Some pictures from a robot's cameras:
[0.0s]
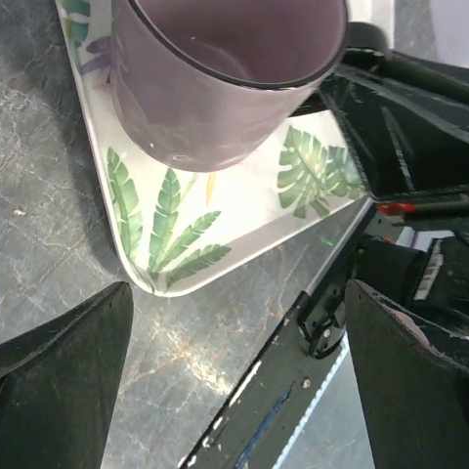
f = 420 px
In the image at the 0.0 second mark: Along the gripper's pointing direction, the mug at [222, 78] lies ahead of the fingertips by 1.8 inches.
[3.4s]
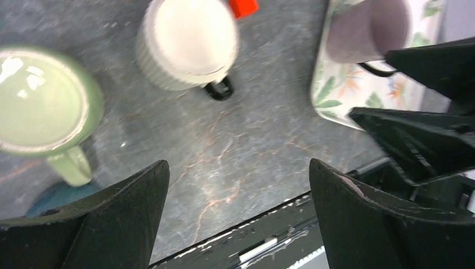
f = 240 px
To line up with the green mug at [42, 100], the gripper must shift left.
